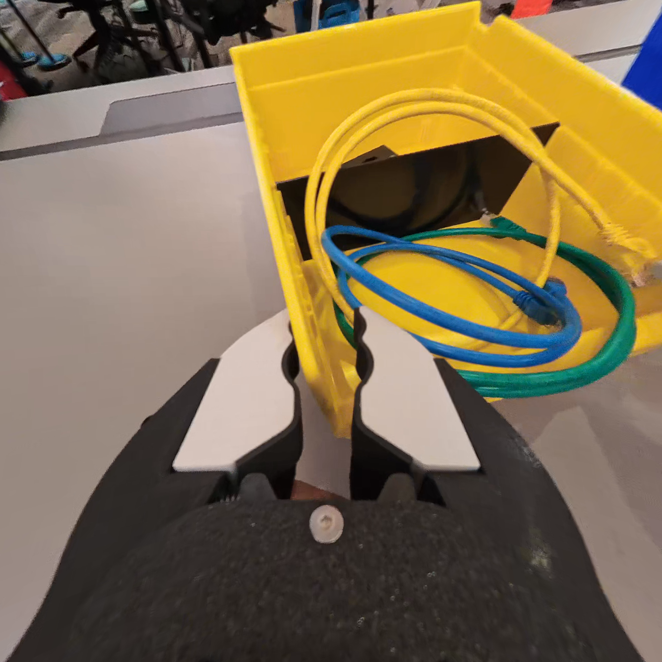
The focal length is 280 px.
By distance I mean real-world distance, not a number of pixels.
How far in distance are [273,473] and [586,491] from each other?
7.43 inches

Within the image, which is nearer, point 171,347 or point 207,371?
point 207,371

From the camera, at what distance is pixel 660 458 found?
0.162m

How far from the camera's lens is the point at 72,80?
6.800ft

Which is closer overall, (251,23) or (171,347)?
(171,347)

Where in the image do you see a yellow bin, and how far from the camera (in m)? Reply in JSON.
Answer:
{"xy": [358, 64], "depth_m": 0.238}

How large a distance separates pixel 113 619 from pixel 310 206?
0.173 metres

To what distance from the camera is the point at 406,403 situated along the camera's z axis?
77 millimetres

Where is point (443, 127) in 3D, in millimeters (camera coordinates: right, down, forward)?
(113, -204, 279)

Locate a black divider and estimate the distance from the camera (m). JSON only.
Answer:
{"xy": [501, 172], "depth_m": 0.211}

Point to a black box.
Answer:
(374, 156)

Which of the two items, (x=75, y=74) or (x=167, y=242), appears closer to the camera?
(x=167, y=242)

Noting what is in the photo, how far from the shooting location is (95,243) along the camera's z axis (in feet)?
0.899

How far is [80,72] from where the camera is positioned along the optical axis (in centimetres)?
212.6

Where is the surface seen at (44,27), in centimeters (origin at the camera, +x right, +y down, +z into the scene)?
(-265.8, -281.8, 258.1)

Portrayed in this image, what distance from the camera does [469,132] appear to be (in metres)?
0.259

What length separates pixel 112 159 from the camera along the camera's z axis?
0.341 m

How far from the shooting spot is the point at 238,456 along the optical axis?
6.4 centimetres

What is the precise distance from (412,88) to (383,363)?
0.975 ft

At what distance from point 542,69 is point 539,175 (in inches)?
2.66
